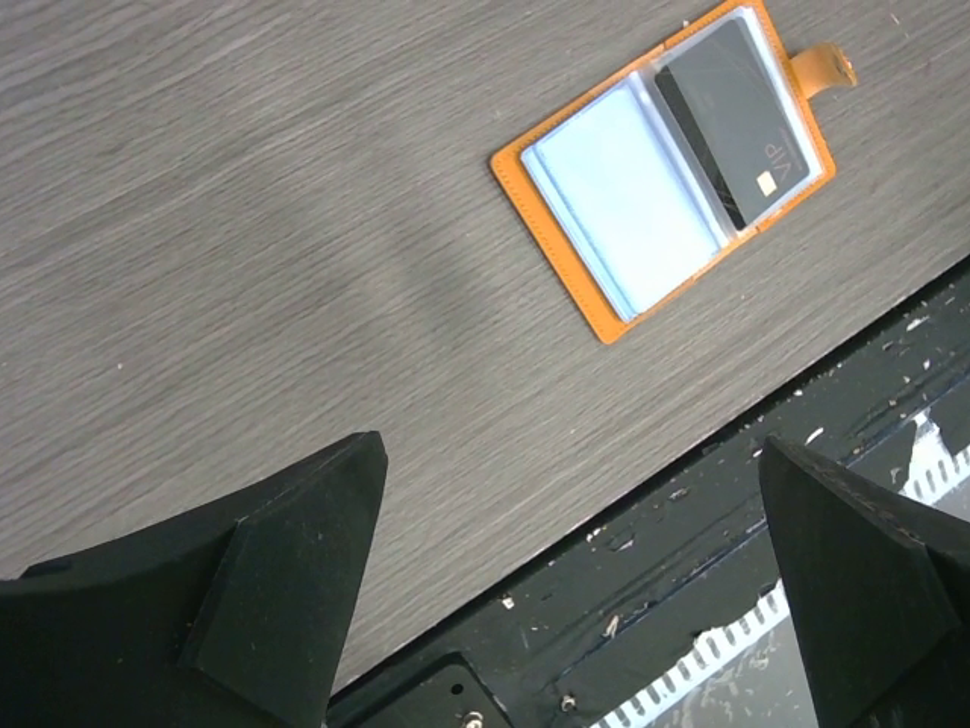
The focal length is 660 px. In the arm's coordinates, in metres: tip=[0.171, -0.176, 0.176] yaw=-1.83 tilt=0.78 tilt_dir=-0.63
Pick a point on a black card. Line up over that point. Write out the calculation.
Black card: at (713, 82)
Where the gripper would land: (452, 353)
Offset right in the picture ≈ 0.124 m
Offset up in the picture ≈ 0.127 m
Picture right, in the arm's axes = (cos(yaw), sin(yaw)) = (cos(-1.83), sin(-1.83)) = (-0.256, -0.967)
Picture up, in the arm's axes = (-sin(yaw), cos(yaw)) = (0.967, -0.256)
Move = offset right × picture right + offset up × picture up = 0.124 × (-0.256, -0.967) + 0.127 × (0.967, -0.256) = (0.091, -0.152) m
Goal = tip + move = (0.171, -0.176) + (0.091, -0.152) = (0.262, -0.328) m
Distance to move = √(0.091² + (-0.152)²) = 0.177 m
Lined up already (within 0.02 m)? 0.177 ≥ 0.02, so no
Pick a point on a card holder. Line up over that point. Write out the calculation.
Card holder: at (664, 167)
Where the gripper would land: (452, 353)
Offset right in the picture ≈ 0.099 m
Offset up in the picture ≈ 0.086 m
Picture right, in the arm's axes = (cos(yaw), sin(yaw)) = (cos(-1.83), sin(-1.83)) = (-0.256, -0.967)
Picture up, in the arm's axes = (-sin(yaw), cos(yaw)) = (0.967, -0.256)
Move = offset right × picture right + offset up × picture up = 0.099 × (-0.256, -0.967) + 0.086 × (0.967, -0.256) = (0.058, -0.118) m
Goal = tip + move = (0.171, -0.176) + (0.058, -0.118) = (0.229, -0.294) m
Distance to move = √(0.058² + (-0.118)²) = 0.131 m
Lined up already (within 0.02 m)? 0.131 ≥ 0.02, so no
